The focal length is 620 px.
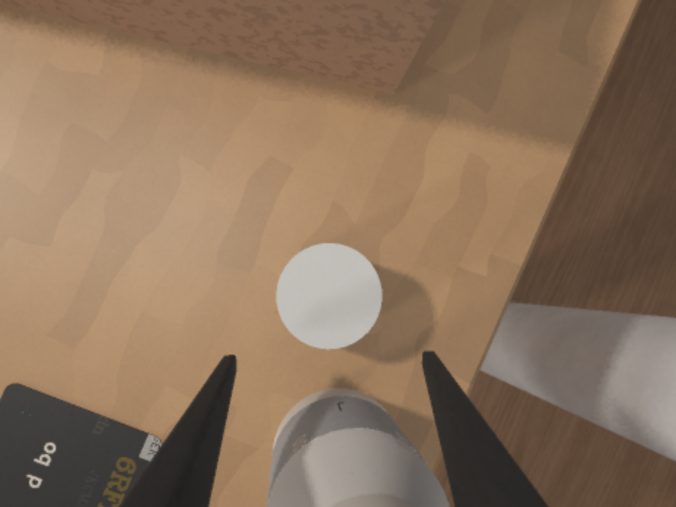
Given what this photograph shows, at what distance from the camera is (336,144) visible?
0.710ft

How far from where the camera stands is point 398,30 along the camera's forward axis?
0.165m

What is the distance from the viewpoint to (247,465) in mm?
209

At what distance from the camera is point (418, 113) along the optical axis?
8.63 inches

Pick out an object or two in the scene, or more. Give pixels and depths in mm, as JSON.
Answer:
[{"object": "bottle", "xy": [351, 476], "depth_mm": 133}, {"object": "cap", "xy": [329, 296], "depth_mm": 182}, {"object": "card", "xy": [53, 469], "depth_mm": 204}]

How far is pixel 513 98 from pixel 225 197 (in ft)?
0.358

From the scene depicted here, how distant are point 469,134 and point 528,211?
0.115 ft

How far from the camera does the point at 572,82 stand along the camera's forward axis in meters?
0.224

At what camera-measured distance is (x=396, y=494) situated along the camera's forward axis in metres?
0.130

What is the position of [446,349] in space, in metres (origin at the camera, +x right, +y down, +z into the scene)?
(0.038, 0.034, 0.216)

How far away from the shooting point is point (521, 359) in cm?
55.7

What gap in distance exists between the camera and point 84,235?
20.9cm

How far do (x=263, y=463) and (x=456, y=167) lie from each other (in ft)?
0.403

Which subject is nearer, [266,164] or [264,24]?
[264,24]

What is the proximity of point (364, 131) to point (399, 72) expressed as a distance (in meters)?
0.028

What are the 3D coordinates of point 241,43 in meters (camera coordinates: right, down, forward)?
(-0.031, -0.067, 0.199)

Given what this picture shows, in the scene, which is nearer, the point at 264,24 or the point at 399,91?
the point at 264,24
